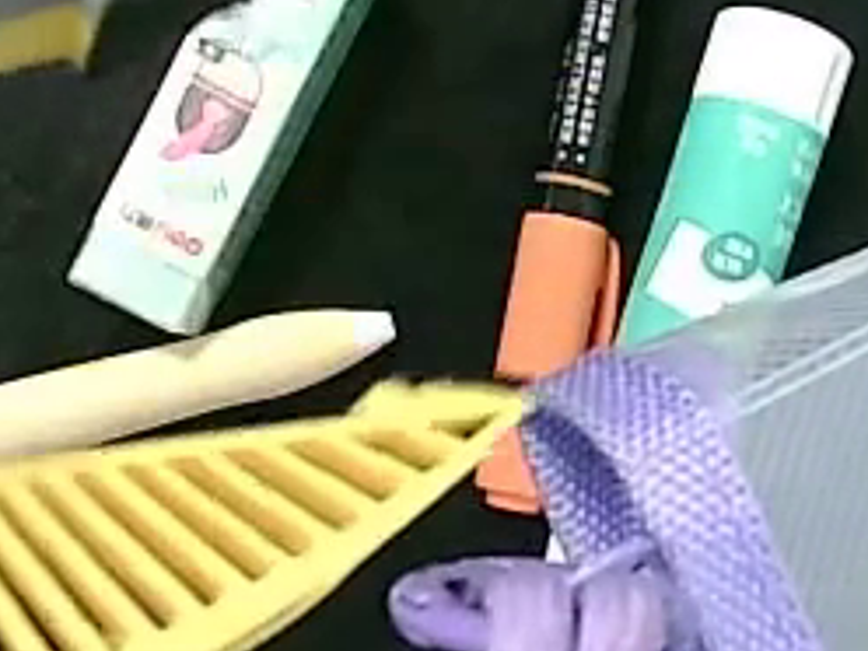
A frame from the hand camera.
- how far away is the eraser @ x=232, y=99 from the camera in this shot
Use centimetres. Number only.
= 21.1
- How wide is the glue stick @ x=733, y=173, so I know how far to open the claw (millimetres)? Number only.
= 19
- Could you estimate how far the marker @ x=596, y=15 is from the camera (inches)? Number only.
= 8.7
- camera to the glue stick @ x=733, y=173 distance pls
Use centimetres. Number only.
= 21.3
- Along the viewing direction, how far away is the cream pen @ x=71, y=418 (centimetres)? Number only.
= 21.5
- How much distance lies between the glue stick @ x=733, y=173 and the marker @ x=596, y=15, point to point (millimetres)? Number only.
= 30
